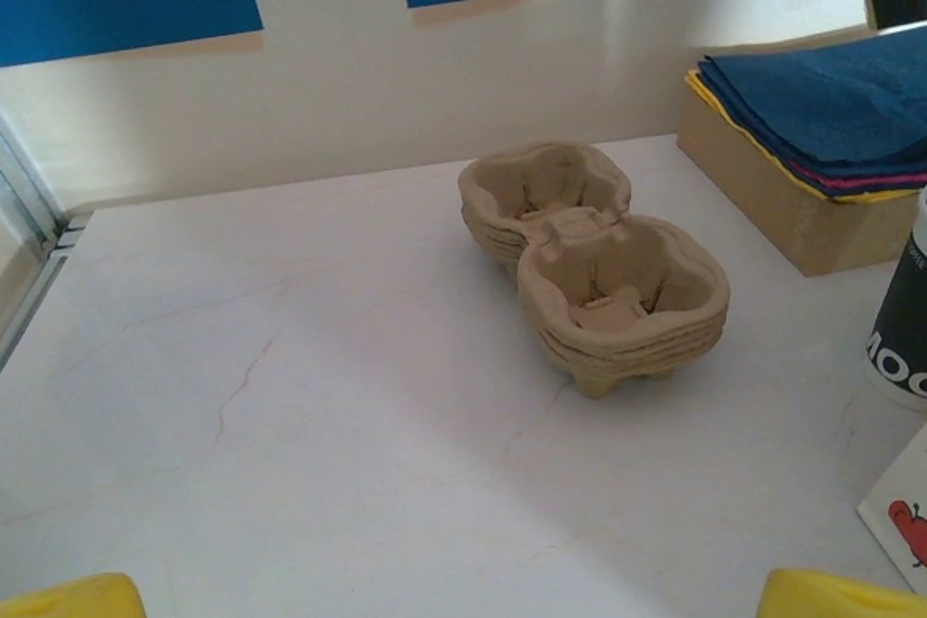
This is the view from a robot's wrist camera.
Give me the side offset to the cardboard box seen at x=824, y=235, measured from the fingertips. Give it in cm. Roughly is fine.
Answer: 25 to the right
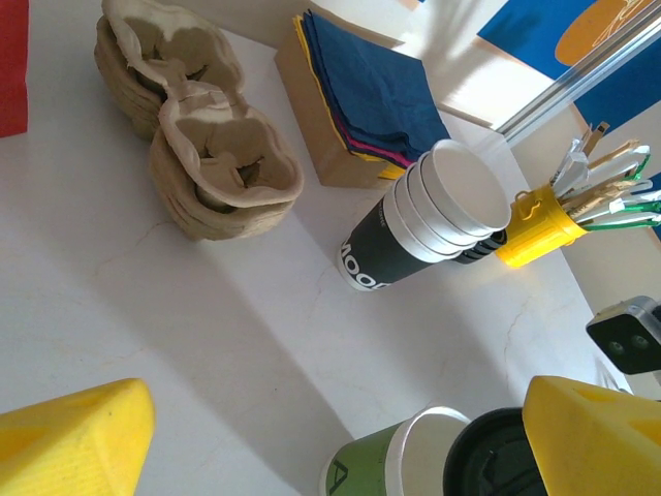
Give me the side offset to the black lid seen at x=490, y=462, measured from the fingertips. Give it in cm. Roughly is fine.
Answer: 9 to the right
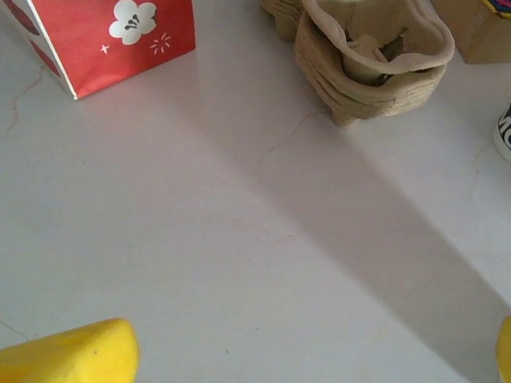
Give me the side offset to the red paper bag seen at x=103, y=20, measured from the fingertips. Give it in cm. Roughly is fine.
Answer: 14 to the left
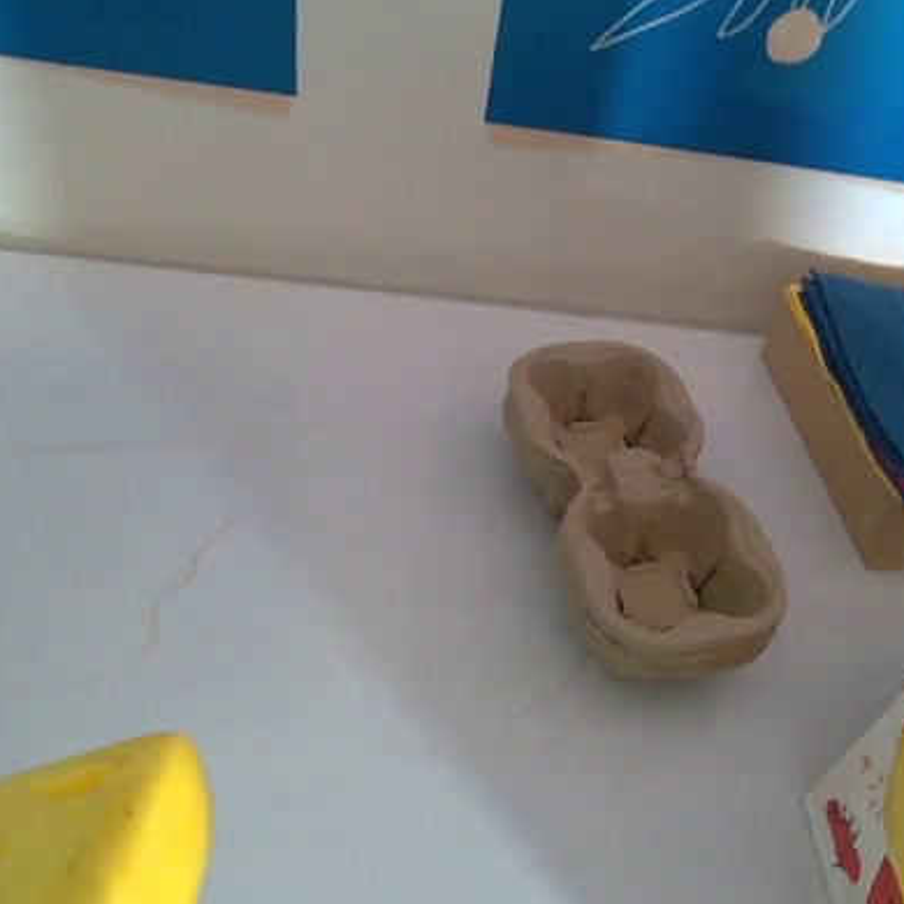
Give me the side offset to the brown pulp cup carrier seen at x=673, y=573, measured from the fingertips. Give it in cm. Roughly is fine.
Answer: 7 to the right
